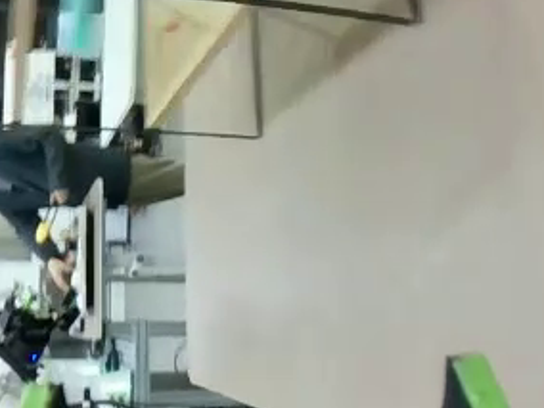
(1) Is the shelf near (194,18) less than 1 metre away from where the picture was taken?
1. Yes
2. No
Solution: 1.
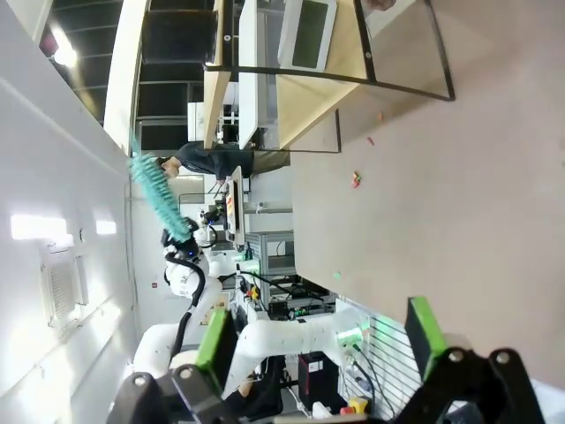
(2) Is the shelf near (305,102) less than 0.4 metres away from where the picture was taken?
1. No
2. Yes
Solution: 1.
